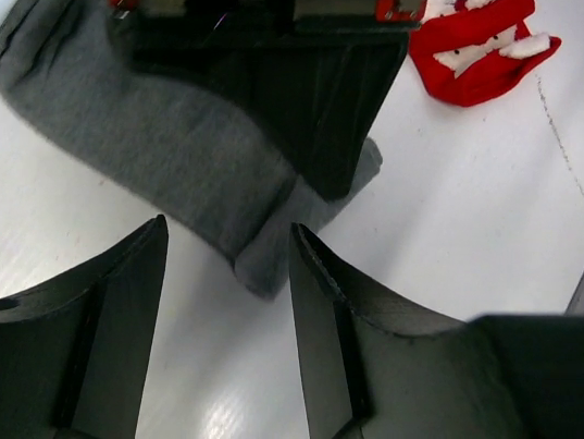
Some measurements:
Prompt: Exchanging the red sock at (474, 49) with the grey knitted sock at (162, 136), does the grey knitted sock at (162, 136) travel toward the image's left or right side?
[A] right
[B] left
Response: A

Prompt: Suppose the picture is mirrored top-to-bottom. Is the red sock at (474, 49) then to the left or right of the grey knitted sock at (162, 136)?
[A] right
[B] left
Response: A

